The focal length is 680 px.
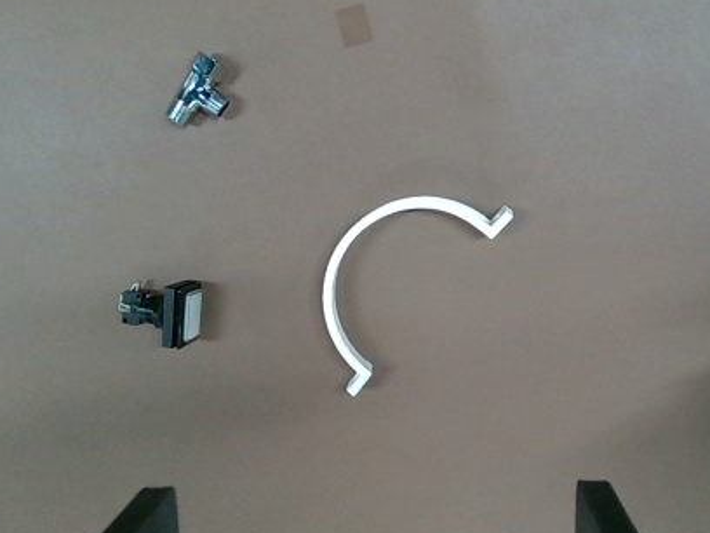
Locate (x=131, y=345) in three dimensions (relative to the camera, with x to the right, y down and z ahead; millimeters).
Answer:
(-185, 66, 588)

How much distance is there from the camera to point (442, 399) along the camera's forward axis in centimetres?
57.3

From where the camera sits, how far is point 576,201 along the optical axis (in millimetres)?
534

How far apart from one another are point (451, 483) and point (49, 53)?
483mm

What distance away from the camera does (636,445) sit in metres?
0.566

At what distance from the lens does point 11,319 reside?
23.30 inches

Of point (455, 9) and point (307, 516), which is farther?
point (307, 516)

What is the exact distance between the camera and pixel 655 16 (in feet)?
1.652

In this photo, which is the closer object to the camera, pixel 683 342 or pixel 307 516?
pixel 683 342

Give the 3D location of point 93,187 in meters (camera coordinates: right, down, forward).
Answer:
(-0.211, -0.065, 0.566)

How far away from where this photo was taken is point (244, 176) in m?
0.554

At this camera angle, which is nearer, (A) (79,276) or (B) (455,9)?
(B) (455,9)

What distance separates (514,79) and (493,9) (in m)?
0.056

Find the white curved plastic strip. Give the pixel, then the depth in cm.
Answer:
(333, 288), 55.2 cm

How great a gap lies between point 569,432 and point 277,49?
0.400 m

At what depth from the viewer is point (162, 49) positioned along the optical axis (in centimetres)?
54.2

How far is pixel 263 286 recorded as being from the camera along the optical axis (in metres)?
0.569

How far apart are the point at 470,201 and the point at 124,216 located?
282 mm
